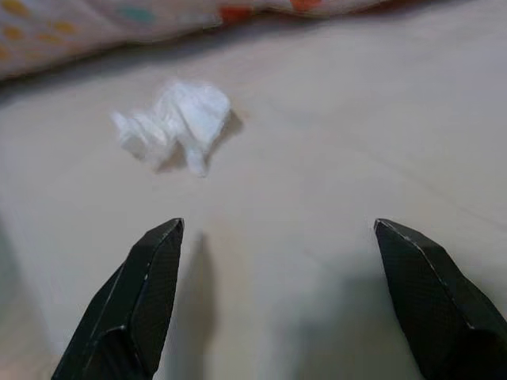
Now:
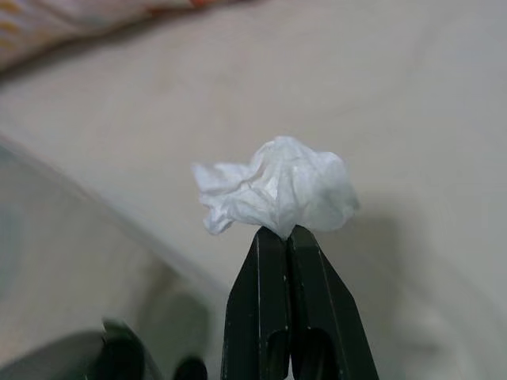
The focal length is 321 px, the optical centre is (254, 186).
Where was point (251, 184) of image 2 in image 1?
moved
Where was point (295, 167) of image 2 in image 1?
moved
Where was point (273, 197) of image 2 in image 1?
moved
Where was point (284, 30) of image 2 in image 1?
out of view
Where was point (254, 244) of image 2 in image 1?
on the gripper
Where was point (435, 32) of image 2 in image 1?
out of view
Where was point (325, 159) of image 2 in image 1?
moved
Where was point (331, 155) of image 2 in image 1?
moved
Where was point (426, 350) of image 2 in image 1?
out of view
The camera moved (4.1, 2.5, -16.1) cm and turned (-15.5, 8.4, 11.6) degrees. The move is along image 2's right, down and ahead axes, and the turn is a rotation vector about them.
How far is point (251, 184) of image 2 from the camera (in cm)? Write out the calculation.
Same point in image 1: it moved, so can't triangulate
Depth: about 11.0 cm
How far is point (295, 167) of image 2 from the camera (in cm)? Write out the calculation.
Same point in image 1: it moved, so can't triangulate
Depth: about 11.1 cm
